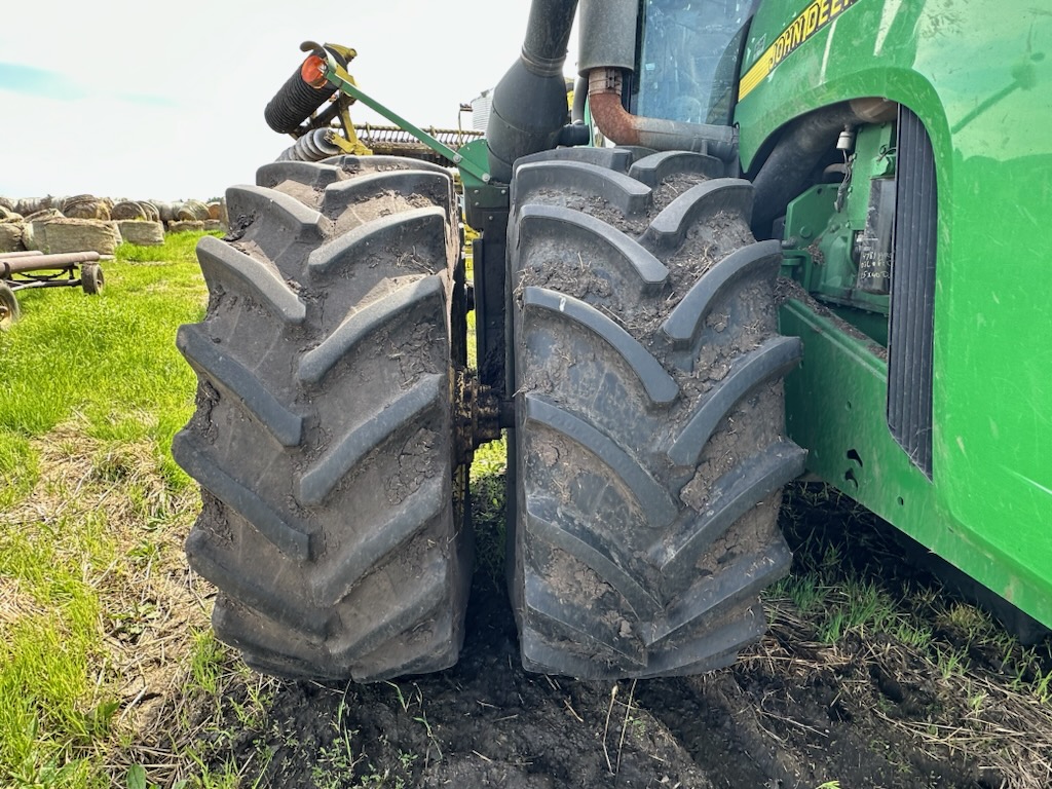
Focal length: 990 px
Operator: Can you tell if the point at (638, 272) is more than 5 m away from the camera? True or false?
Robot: false
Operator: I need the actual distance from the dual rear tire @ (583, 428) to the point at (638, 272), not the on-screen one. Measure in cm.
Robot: 53.6 cm
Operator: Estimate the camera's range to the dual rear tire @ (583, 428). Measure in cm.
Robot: 304.3 cm
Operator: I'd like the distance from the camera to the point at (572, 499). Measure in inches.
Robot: 121.2 in
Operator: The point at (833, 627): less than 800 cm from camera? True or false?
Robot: true
